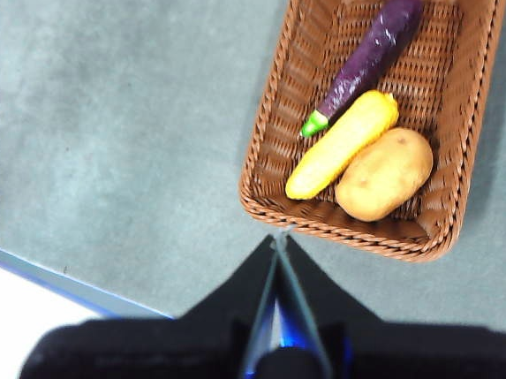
Tell me which of the basket and the potato sits nearer to the lens. Reply in plain English. When the basket and the potato are compared by distance to the camera, the closer is the potato.
Is the bumpy yellow vegetable's width under 6 cm? (yes/no) Yes
Quick one: the table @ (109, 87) or the eggplant, which is farther out from the camera? Reply in plain English. Seen from the camera, of the eggplant and the table the further one is the table.
